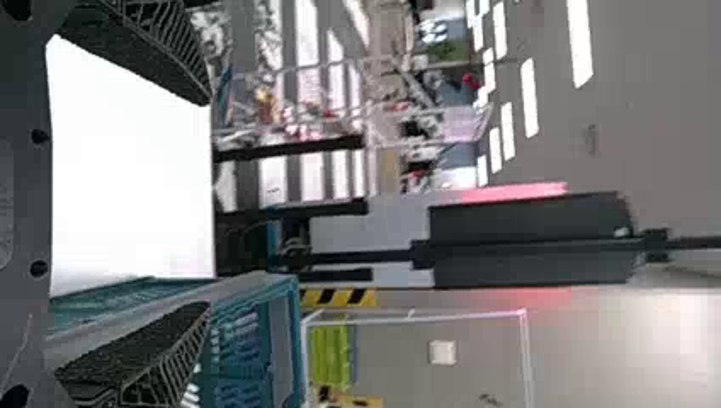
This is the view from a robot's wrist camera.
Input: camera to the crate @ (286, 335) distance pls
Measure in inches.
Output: approximately 19.1 inches
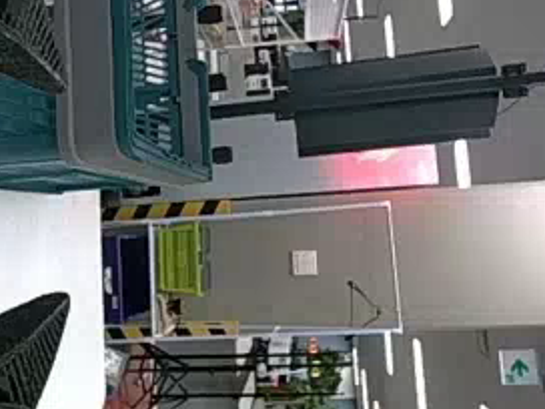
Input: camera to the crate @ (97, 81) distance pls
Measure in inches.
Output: approximately 12.3 inches
